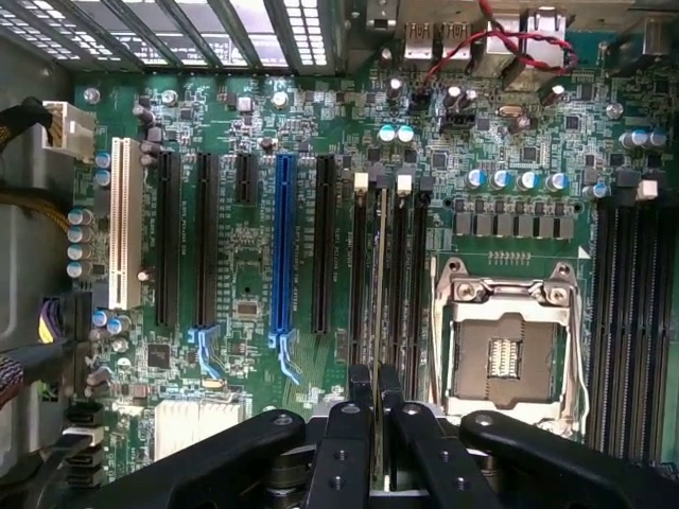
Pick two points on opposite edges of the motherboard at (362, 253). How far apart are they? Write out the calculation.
True span ≈ 27.8 cm
Endpoints: (73, 278), (600, 234)
Apparent span = √((600 − 73)² + (278 − 234)²) = 529 px
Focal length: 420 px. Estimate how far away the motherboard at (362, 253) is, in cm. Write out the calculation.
Distance = focal length × true span / apparent span = 420 × 27.8 / 529 = 22.1 cm
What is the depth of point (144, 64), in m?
0.209
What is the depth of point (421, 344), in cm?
21.5
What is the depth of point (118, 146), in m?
0.204
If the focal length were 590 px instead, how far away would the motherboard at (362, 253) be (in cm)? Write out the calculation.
Distance = focal length × true span / apparent span = 590 × 27.8 / 529 = 31.0 cm
